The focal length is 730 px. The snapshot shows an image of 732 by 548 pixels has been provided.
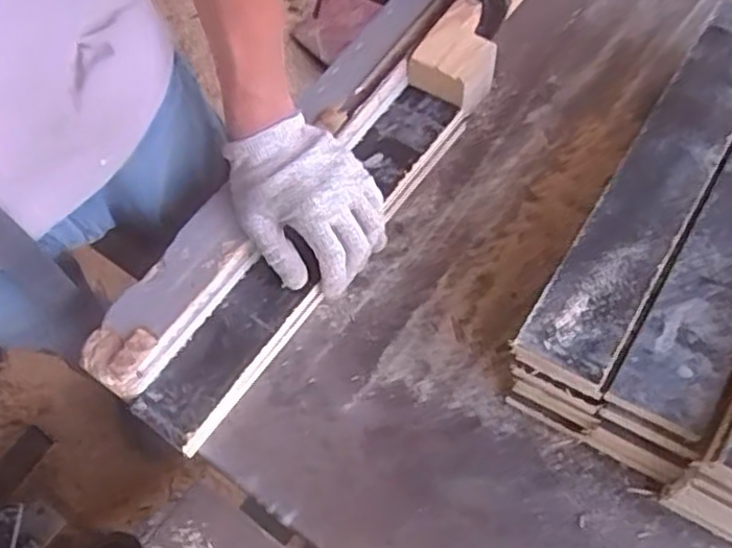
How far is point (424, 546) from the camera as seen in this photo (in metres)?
0.55

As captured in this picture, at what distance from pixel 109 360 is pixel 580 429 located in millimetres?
376

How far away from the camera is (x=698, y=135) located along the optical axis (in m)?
0.61

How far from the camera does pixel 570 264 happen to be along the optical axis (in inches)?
21.84

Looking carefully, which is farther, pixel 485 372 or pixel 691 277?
pixel 485 372

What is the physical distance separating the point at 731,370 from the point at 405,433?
0.782 feet

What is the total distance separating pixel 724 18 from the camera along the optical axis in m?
0.66

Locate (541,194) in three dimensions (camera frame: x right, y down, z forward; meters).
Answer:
(0.161, -0.073, 0.697)

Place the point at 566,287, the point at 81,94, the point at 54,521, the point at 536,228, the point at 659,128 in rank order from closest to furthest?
the point at 81,94 < the point at 566,287 < the point at 659,128 < the point at 536,228 < the point at 54,521

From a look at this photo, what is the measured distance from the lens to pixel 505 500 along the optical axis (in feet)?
1.85

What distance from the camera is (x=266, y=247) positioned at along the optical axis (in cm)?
60.7

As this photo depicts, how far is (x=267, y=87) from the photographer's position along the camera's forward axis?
586 mm

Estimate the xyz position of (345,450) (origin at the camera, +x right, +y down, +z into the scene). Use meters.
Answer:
(-0.017, 0.144, 0.589)

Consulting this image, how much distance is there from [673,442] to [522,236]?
0.24 metres

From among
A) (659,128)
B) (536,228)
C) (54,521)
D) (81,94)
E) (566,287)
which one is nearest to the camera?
(81,94)

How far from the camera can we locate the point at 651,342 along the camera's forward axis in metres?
0.53

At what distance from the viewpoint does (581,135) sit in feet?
2.41

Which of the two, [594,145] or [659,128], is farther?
[594,145]

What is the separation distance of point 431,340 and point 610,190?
0.19 metres

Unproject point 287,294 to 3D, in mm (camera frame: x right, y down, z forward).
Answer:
(-68, 18, 627)

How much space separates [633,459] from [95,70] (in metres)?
0.48

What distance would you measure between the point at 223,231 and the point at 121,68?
163 mm

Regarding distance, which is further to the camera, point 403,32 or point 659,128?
point 403,32
